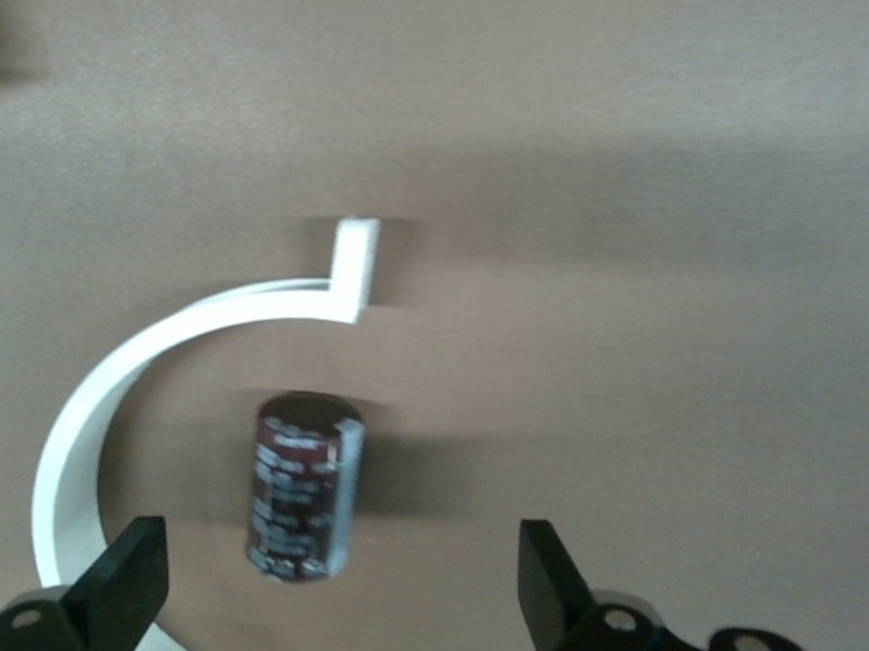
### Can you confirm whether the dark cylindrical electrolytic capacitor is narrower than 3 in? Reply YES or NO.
YES

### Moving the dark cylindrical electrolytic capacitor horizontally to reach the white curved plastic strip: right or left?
left

